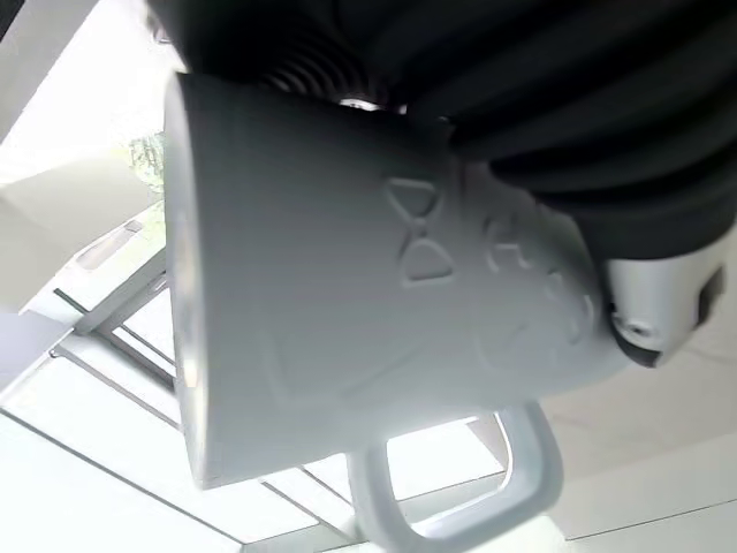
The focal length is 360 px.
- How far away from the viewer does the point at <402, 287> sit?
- 6.1 centimetres
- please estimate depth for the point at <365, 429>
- 6.4 centimetres
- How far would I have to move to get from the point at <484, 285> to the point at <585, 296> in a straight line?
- 2.8 centimetres
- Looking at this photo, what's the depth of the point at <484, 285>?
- 6.9 centimetres
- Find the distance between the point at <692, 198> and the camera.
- 5.4 centimetres
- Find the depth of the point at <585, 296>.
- 8.1 centimetres
